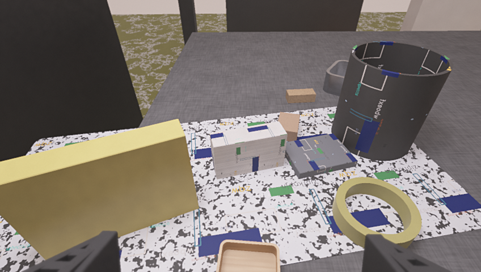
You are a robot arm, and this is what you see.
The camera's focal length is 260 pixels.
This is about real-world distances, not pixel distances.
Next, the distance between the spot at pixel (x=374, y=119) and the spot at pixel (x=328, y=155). about 8.6 cm
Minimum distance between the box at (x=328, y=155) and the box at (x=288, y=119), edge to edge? about 0.8 cm
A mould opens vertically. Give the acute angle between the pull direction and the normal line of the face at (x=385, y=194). about 90°
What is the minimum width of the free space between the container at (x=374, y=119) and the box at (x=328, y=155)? about 0.4 cm
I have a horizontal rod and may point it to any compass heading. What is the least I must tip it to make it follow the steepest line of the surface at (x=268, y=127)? about 0°
